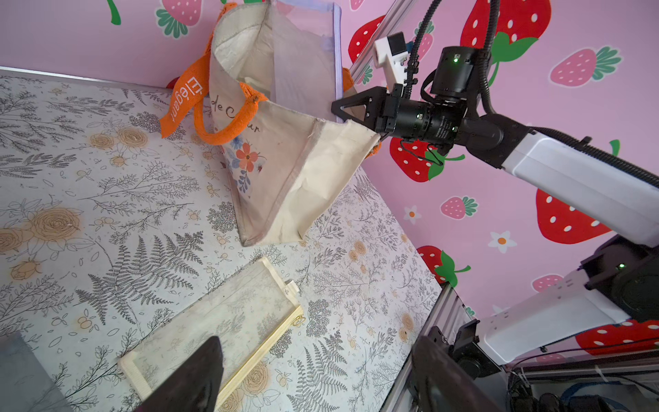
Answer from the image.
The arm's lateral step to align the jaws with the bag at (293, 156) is 3.8 cm to the left.
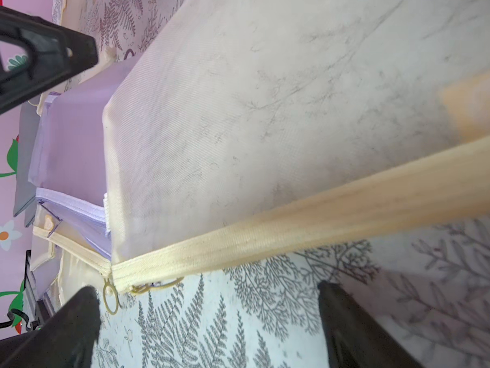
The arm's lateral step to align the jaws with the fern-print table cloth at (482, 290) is 7.0 cm to the right.
